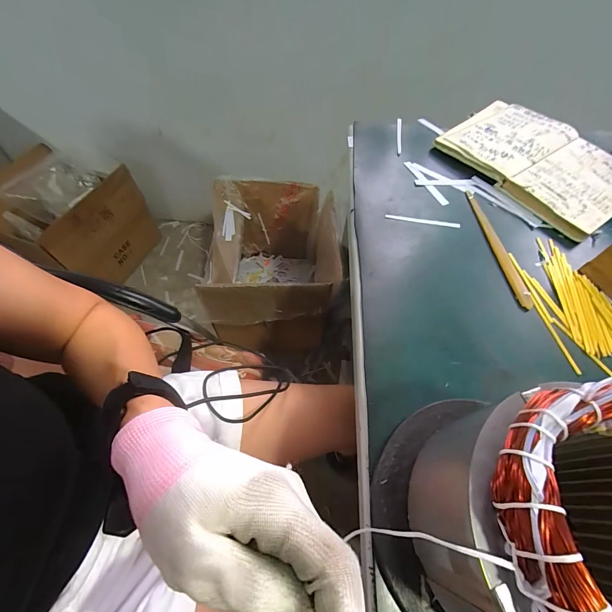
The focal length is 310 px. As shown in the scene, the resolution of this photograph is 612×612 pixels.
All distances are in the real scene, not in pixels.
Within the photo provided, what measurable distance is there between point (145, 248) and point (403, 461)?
119.3 centimetres

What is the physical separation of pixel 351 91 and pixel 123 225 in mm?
826

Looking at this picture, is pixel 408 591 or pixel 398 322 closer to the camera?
pixel 408 591

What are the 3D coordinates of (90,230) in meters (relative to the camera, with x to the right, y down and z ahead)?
(-0.697, -0.245, 1.007)

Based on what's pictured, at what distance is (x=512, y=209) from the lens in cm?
48.4

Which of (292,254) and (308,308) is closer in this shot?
(308,308)

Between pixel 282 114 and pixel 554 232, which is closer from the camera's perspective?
pixel 554 232

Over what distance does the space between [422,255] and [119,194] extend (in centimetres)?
100.1

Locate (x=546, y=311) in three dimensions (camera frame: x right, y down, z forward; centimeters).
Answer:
(30.0, 0.7, 38.9)

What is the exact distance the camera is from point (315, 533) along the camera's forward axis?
12.5 centimetres

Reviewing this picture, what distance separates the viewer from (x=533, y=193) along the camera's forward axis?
471 millimetres

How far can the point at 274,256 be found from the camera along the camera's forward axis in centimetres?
114.1

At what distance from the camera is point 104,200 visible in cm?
98.7

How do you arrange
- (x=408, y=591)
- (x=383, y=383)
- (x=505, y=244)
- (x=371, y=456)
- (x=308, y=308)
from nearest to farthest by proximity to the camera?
(x=408, y=591) → (x=371, y=456) → (x=383, y=383) → (x=505, y=244) → (x=308, y=308)

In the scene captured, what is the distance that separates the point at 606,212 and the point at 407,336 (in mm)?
376

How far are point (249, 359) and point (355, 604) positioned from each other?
0.498m

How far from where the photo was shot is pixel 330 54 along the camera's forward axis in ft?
1.940

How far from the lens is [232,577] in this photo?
0.410ft

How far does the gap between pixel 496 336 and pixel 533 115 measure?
48.6cm

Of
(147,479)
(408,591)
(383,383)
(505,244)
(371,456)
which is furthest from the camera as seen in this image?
(505,244)

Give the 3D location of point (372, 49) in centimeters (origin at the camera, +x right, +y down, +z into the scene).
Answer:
(12.8, -49.7, 60.2)

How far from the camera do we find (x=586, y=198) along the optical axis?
469 mm

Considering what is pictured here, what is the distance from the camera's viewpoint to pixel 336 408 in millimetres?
538
